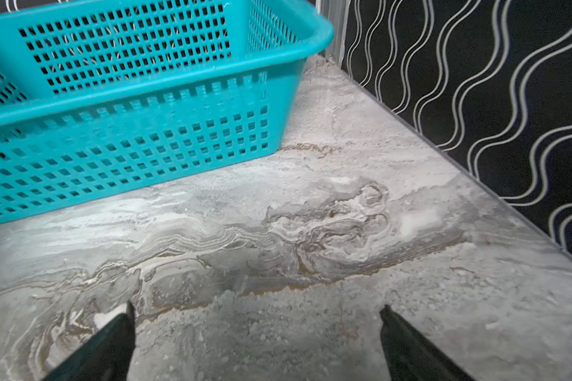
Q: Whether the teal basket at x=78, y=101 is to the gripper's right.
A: No.
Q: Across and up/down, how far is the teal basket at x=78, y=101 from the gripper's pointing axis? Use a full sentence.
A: To center the teal basket at x=78, y=101 on the tool axis, the gripper moves 10.8 centimeters left and 6.3 centimeters up.
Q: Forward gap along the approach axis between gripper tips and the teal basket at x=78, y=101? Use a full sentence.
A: The gripper's remaining advance to be level with the teal basket at x=78, y=101 is 8.9 centimeters.
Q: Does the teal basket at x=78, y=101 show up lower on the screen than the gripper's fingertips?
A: No.
